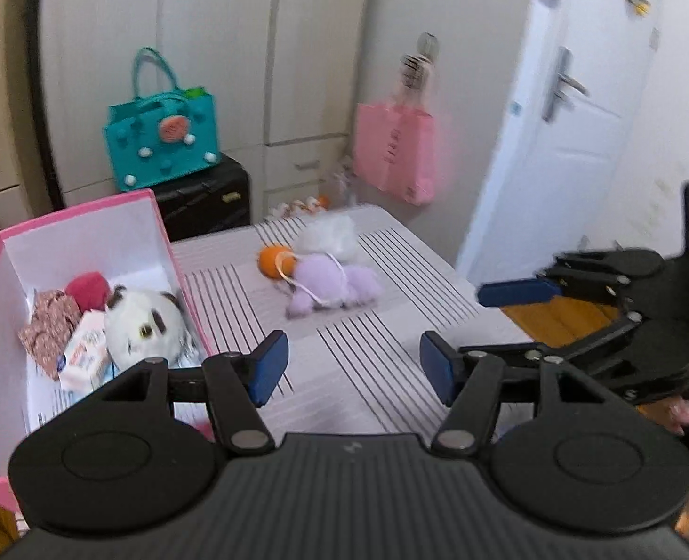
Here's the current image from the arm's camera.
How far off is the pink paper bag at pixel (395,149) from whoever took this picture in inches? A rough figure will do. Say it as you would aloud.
Forty inches
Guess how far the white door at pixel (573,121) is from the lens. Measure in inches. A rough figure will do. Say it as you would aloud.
Thirty-three inches
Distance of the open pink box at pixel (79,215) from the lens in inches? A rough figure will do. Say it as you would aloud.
Twelve inches
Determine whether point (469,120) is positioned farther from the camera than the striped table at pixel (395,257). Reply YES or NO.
YES
